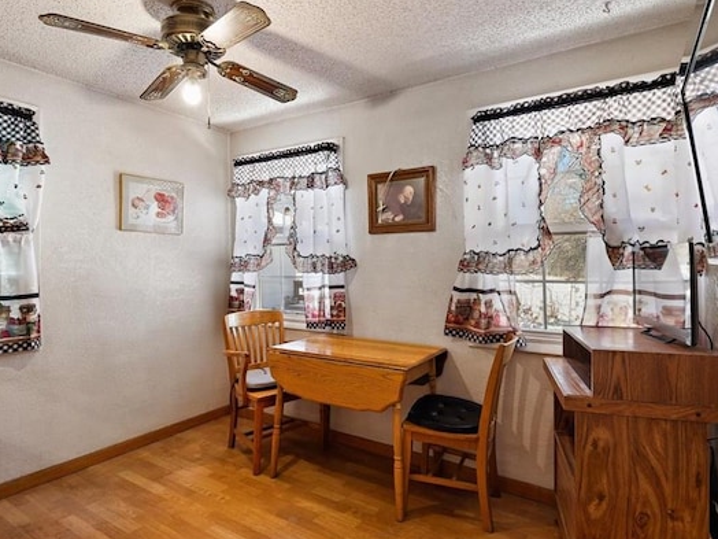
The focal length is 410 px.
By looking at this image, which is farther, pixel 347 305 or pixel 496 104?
pixel 347 305

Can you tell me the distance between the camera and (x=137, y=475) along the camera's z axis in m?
2.41

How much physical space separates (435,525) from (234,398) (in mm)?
1476

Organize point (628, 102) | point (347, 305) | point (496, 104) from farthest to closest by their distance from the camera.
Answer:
point (347, 305) → point (496, 104) → point (628, 102)

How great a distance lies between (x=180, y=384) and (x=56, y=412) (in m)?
0.77

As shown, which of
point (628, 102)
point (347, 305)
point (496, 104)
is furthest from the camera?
point (347, 305)

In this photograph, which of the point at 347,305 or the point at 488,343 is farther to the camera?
the point at 347,305

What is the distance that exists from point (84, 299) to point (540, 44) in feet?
9.70

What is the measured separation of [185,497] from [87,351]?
1.11 metres

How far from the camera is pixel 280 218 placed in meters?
3.12

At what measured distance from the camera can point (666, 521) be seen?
131 cm

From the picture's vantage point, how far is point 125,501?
2.14 meters

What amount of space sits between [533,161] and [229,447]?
2.59 m

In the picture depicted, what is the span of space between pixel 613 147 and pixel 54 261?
3055 millimetres

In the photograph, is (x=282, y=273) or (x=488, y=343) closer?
(x=488, y=343)

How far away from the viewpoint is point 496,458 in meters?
2.22

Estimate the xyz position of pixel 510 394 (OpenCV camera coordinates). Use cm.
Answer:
(83, 68, 219)

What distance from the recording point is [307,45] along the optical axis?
2043mm

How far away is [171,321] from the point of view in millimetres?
3005

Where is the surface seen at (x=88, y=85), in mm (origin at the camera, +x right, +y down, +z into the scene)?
(-1651, -1119, 2545)

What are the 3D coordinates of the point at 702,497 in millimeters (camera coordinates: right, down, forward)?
(1112, 737, 1282)

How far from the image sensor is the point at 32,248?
2.28m

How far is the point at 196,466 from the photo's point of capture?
250cm
